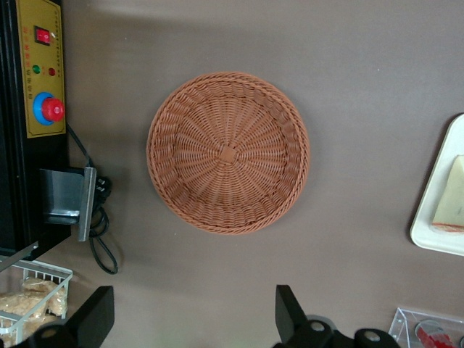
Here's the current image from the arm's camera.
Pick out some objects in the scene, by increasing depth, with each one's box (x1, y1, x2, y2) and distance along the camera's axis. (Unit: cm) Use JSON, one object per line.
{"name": "white wire basket", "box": [0, 260, 72, 344], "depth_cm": 51.7}
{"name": "round wicker basket", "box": [146, 72, 310, 234], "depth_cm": 53.5}
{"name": "white rectangular plate", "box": [410, 114, 464, 256], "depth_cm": 54.9}
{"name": "clear plastic container", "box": [389, 308, 464, 348], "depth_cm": 60.1}
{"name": "bread in plastic bag", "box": [0, 291, 46, 318], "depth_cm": 60.3}
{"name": "bread in plastic bag", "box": [22, 278, 67, 316], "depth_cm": 63.8}

